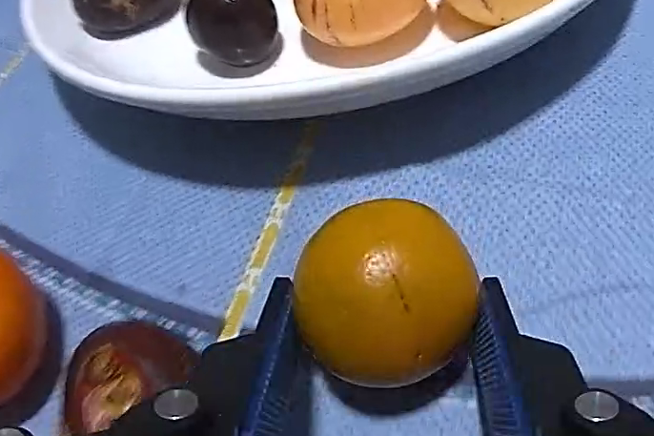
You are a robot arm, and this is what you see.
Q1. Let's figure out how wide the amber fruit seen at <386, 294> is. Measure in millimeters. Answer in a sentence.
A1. It measures about 35 millimetres.

